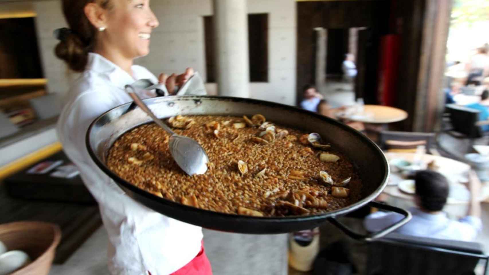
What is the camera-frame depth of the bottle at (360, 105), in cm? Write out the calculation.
Edges: (360, 97), (360, 112)
Physical size across the view ≈ 18.0 cm
Size in the image = 112 − 97 = 15 px
Focal length ≈ 350 px
Distance from the camera = focal length × physical size / size in the image = 350 × 18.0 / 15 = 420.0 cm
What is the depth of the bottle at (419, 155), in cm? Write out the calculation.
Edges: (420, 145), (417, 167)
Physical size across the view ≈ 20.3 cm
Size in the image = √((420 − 417)² + (167 − 145)²) = 22 px
Distance from the camera = focal length × physical size / size in the image = 350 × 20.3 / 22 = 323.0 cm
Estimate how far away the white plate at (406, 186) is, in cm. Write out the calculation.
Edges: (397, 186), (414, 186)
Physical size across the view ≈ 13.1 cm
Size in the image = 414 − 397 = 17 px
Distance from the camera = focal length × physical size / size in the image = 350 × 13.1 / 17 = 269.7 cm
